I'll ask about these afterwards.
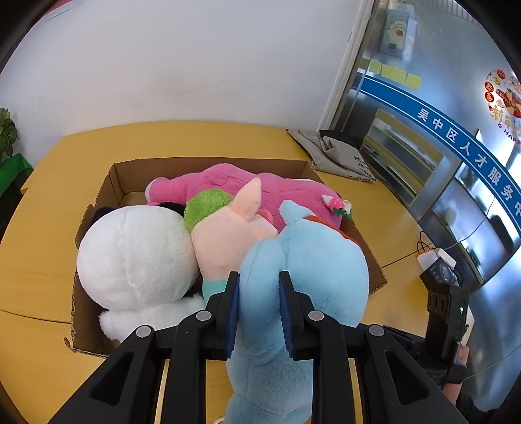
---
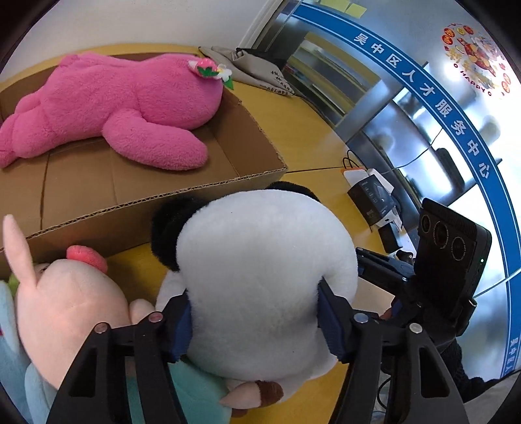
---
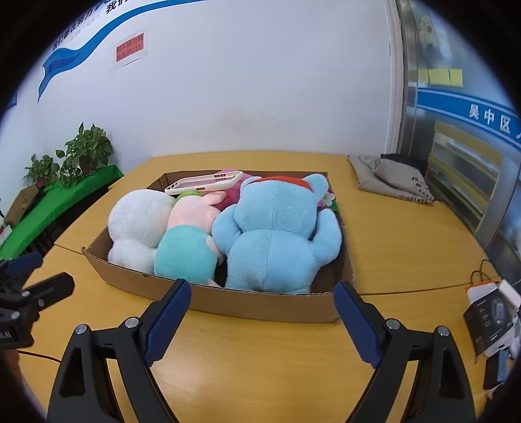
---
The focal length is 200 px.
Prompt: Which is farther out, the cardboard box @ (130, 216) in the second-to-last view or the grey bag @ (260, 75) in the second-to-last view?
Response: grey bag

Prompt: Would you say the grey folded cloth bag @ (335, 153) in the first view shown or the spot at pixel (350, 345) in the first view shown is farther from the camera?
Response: grey folded cloth bag @ (335, 153) in the first view shown

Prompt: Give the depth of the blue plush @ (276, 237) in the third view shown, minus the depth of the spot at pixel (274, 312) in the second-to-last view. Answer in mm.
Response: 154

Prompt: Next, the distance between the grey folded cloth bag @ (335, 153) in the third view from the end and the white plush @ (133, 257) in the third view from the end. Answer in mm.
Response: 716

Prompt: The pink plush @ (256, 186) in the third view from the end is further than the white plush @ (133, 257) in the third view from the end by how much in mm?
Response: 48

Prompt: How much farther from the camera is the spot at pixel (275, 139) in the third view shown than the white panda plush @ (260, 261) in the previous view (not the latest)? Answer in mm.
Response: 821

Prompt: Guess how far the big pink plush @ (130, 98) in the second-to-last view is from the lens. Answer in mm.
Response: 166

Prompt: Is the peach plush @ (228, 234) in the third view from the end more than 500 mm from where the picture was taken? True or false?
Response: false

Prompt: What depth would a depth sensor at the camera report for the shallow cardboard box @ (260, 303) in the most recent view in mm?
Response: 228

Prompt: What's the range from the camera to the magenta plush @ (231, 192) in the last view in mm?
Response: 327

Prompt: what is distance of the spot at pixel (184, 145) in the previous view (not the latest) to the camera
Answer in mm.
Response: 216

